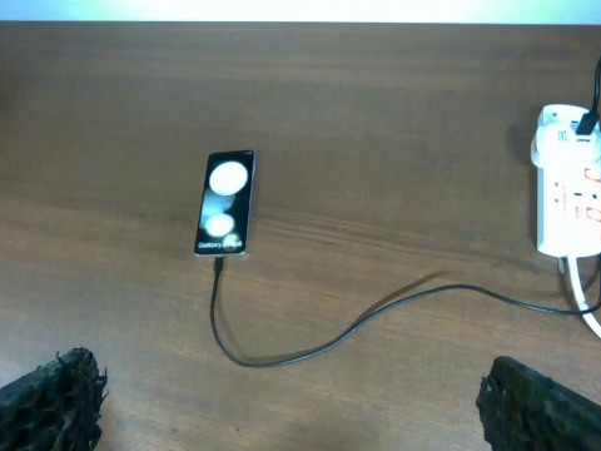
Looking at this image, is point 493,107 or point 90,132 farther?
point 90,132

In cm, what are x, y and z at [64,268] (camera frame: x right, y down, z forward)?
(-33.0, 6.0, 56.2)

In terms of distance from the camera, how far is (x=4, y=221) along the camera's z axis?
61.9 centimetres

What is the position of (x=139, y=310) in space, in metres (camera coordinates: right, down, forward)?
(-0.205, 0.108, 0.514)

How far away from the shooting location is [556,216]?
46.2 cm

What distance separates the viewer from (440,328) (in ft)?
1.47

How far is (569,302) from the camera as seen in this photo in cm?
44.1

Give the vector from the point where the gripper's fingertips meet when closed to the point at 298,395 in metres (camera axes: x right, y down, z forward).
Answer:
(-0.001, 0.149, 0.344)

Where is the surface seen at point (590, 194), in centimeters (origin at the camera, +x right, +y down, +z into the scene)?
(33.4, -3.5, 46.8)

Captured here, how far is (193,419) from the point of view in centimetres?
44.4

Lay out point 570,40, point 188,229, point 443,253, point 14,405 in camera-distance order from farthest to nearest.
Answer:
point 570,40, point 188,229, point 443,253, point 14,405

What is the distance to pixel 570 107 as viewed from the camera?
528 millimetres

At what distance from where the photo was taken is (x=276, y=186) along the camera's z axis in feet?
1.88

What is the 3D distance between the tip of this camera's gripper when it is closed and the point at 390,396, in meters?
0.37

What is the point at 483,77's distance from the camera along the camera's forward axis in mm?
607

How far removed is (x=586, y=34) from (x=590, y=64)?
2.52 inches

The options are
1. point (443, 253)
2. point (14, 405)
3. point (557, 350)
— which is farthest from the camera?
point (443, 253)

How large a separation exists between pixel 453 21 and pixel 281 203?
1.414ft

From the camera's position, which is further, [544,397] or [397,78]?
[397,78]

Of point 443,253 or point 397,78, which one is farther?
point 397,78

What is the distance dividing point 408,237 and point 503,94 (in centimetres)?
27.2

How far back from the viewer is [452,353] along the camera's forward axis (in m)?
0.44

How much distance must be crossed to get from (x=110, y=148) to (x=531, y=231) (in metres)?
0.62

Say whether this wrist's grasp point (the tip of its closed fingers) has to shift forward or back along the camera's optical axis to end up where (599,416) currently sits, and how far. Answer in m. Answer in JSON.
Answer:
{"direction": "back", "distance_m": 0.029}

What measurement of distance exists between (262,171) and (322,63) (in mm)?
228

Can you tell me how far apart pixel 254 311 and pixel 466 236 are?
0.27 metres

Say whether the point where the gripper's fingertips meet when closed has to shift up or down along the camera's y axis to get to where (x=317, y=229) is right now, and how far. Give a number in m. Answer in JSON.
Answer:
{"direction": "up", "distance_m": 0.029}
